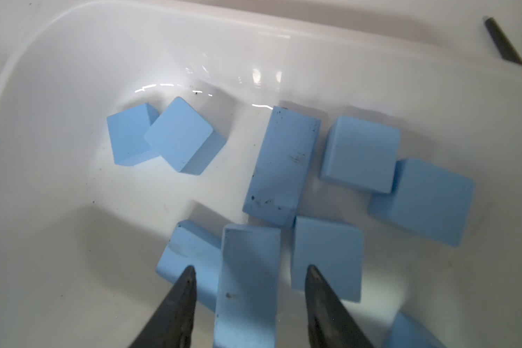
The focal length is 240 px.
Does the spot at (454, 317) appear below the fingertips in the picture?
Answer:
yes
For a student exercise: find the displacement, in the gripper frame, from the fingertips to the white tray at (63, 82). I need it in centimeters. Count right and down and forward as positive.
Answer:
-10.5, -5.8, 6.7
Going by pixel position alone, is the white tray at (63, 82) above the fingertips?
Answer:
yes
